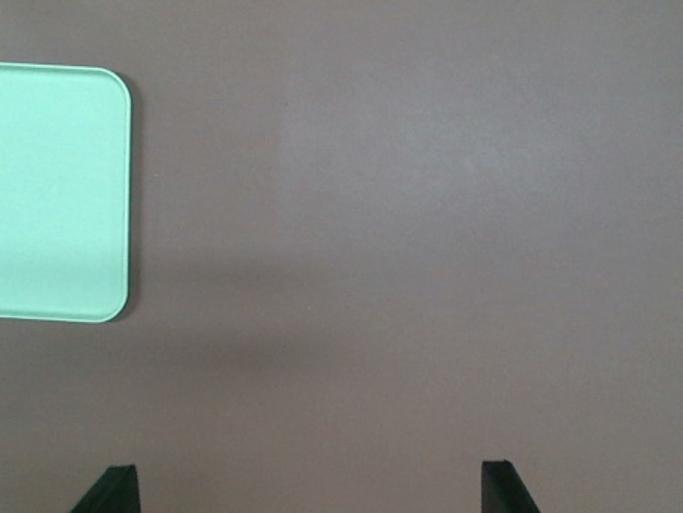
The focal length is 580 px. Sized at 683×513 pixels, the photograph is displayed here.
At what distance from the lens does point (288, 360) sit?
632mm

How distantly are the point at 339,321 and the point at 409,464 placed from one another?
179 millimetres

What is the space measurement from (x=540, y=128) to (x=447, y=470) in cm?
38.3

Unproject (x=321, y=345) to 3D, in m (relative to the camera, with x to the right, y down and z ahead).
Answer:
(-0.022, 0.096, 0.630)

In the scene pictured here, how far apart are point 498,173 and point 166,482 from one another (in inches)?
19.55

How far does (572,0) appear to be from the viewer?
0.588 m

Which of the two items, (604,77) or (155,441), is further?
(155,441)

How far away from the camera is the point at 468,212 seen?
613 mm

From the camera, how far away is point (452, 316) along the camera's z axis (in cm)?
62.4

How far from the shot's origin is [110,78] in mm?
602

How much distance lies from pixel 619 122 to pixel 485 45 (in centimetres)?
16.1

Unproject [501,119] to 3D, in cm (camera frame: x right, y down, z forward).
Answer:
(16.6, -14.2, 60.2)

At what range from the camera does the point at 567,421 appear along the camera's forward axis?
0.634 metres

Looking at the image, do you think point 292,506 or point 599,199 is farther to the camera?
point 292,506

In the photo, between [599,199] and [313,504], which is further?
[313,504]

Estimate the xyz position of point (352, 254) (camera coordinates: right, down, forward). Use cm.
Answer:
(1.2, -0.1, 62.0)

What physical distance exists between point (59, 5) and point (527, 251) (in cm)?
54.9

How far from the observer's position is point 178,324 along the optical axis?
2.068 feet

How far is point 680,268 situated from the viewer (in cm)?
61.5

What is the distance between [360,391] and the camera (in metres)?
0.634

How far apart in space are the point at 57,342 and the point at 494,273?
1.568ft
